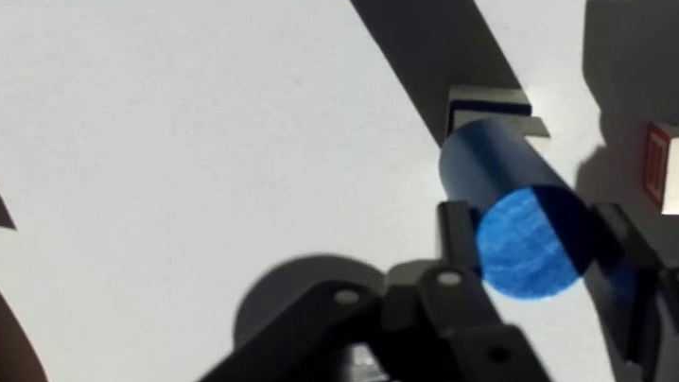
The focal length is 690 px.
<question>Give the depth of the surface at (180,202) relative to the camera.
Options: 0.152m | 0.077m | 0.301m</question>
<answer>0.301m</answer>
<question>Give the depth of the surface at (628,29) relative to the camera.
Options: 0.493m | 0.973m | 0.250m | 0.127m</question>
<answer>0.250m</answer>
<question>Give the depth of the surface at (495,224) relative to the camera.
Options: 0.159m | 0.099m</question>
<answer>0.159m</answer>
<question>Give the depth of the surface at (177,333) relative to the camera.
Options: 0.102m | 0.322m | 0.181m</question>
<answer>0.322m</answer>
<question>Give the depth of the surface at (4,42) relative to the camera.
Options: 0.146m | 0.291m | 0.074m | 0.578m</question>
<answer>0.291m</answer>
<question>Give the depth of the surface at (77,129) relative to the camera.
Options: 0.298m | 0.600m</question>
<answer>0.298m</answer>
